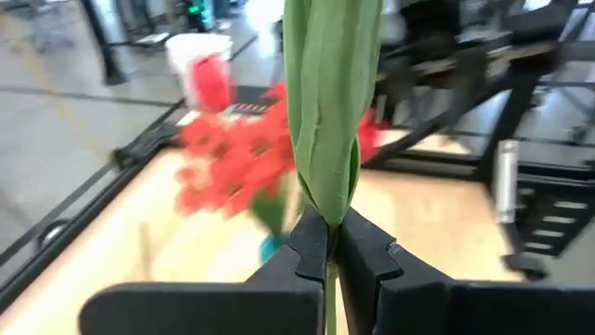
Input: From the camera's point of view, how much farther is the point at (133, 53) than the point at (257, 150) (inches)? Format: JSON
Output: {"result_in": 145.1}
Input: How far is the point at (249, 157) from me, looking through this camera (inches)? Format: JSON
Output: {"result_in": 7.3}
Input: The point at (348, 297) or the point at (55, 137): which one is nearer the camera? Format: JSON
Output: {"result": "point at (348, 297)"}
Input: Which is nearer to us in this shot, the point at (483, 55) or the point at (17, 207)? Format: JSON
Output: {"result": "point at (483, 55)"}
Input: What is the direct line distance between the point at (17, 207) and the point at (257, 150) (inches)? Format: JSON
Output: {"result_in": 90.4}
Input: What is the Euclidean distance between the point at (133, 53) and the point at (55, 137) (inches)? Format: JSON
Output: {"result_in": 77.7}
